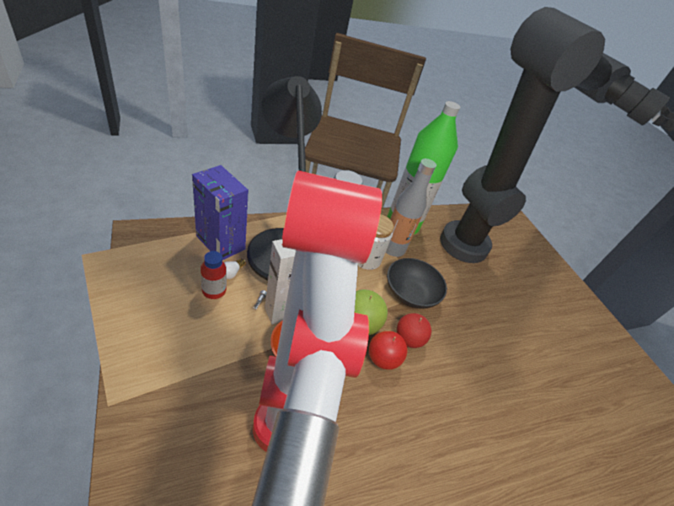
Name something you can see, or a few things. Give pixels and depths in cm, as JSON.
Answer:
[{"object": "box", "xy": [220, 211], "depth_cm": 71.2}, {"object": "bowl", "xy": [416, 283], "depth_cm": 86.3}, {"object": "bulb", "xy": [234, 267], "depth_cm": 76.5}, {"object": "bottle", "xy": [213, 276], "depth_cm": 69.6}]

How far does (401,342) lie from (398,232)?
0.877 ft

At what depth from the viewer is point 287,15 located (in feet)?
6.882

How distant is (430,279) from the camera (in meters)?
0.863

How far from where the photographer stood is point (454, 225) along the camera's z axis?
0.982 meters

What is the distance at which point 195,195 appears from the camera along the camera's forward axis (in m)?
0.753

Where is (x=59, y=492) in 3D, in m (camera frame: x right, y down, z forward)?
(-0.799, 0.688, 1.163)

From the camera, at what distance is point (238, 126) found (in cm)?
270.3

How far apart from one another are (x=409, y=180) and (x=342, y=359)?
61.0 cm

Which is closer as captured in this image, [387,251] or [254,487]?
[254,487]

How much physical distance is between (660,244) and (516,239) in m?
0.768

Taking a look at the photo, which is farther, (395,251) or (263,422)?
(395,251)

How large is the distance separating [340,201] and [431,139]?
59.2cm

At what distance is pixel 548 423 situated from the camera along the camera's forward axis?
2.298ft

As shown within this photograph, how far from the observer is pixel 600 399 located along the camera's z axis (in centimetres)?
75.7

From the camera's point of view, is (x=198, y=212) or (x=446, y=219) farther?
(x=446, y=219)

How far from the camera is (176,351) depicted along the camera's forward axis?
2.157ft

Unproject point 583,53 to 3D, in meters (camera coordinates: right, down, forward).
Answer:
(0.369, -0.299, 0.605)
